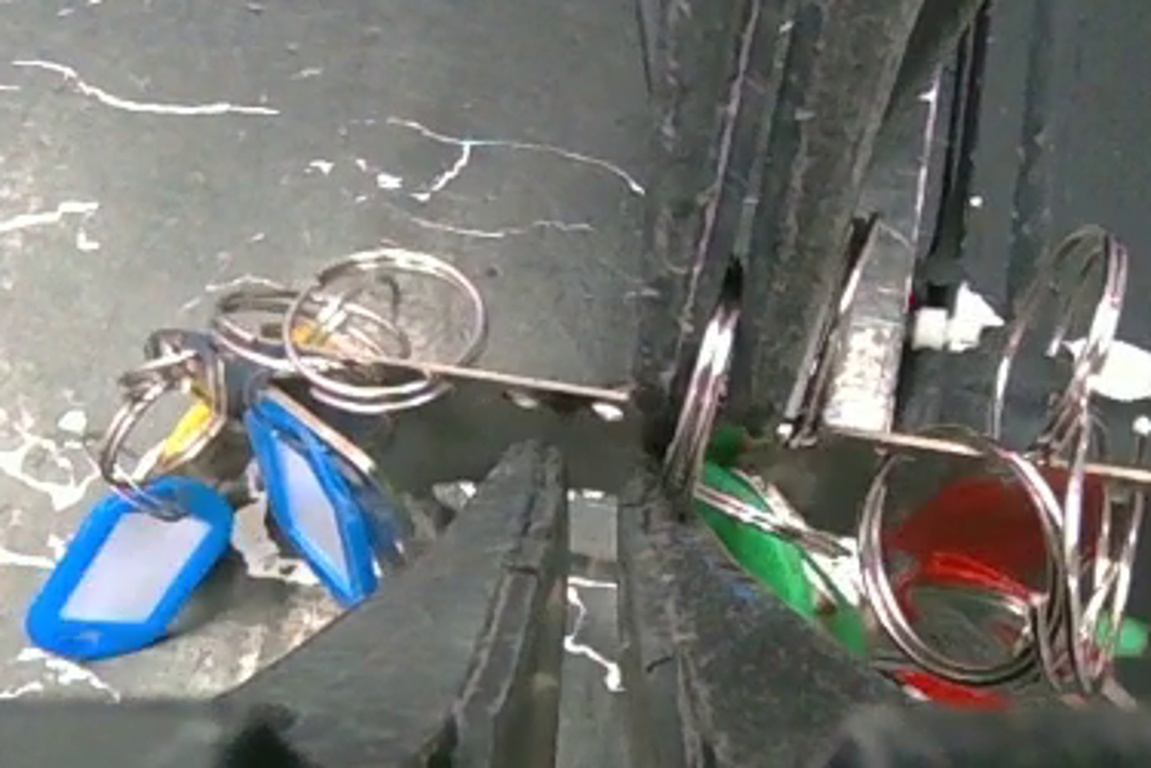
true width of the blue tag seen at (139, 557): 0.022 m
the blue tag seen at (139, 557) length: 0.034 m
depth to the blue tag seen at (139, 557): 0.220 m
